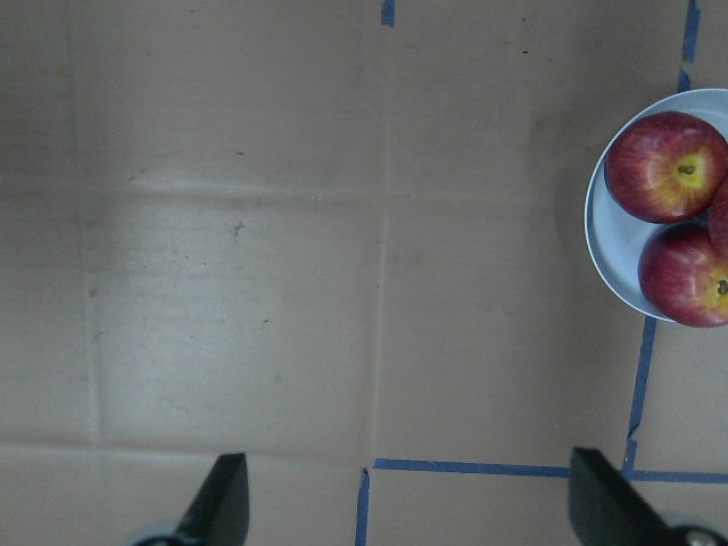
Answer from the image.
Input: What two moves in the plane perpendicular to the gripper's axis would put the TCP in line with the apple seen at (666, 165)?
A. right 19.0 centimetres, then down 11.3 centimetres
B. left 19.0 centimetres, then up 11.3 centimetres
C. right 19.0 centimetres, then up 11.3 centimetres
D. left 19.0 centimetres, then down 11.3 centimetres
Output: C
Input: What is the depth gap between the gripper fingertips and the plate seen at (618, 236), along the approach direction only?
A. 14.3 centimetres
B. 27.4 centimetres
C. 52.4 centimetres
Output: B
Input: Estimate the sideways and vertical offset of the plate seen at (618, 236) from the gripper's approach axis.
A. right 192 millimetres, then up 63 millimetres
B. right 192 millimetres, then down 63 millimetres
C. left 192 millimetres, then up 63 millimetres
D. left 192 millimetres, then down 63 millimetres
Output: A
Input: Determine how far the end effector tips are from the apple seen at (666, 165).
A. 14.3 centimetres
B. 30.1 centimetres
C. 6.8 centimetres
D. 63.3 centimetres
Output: B
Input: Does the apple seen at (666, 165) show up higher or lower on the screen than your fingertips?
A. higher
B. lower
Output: A
